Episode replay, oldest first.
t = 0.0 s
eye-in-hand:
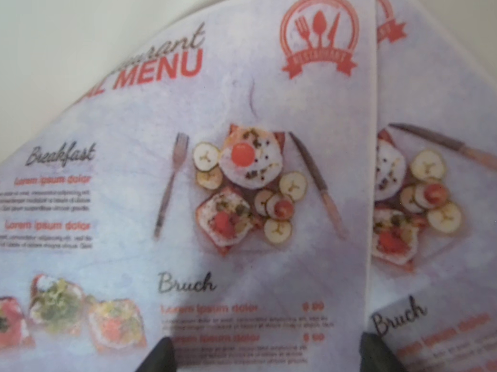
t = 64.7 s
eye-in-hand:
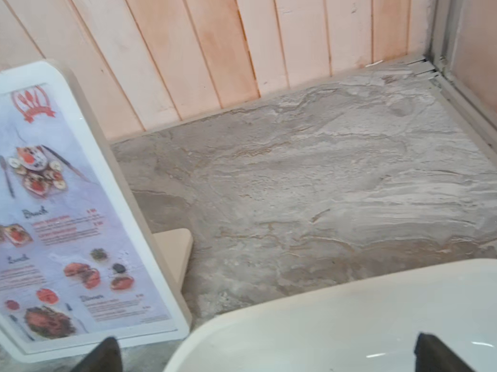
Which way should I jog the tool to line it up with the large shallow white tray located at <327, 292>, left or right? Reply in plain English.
Going by the photo, right.
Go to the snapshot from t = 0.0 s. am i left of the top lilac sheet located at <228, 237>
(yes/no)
No
